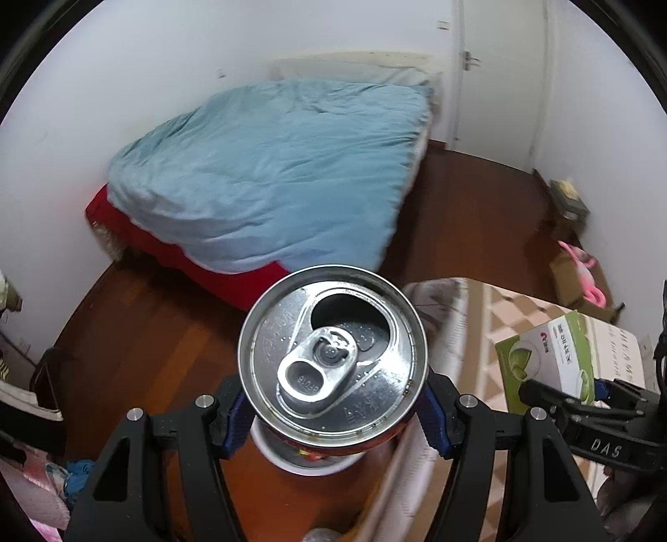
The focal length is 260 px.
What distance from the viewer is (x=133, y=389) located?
72.0cm

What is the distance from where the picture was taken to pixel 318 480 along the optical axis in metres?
0.557

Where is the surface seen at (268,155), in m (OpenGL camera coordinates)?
(-0.170, 0.323, -0.575)

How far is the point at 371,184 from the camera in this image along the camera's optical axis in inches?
18.94

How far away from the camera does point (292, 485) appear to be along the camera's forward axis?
0.546 m

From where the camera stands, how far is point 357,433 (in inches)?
2.42

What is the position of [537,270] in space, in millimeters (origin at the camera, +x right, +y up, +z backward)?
(1030, 62, -999)

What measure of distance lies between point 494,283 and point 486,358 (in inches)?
31.67

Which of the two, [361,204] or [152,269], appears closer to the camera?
[361,204]

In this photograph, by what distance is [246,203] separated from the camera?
18.43 inches

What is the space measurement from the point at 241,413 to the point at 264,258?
42.1 centimetres

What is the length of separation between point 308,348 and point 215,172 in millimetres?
653

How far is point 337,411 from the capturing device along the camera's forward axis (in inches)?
2.56

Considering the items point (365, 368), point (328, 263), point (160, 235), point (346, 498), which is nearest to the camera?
point (365, 368)

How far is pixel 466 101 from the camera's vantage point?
160.6 cm

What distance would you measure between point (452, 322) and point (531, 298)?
190mm

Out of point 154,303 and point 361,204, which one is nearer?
point 361,204

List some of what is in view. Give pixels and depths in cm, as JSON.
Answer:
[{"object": "bed", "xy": [266, 175], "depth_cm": 51.0}, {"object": "white-rimmed bin", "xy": [307, 462], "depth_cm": 42.4}, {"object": "dark wooden floor", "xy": [467, 200], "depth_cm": 142.0}]
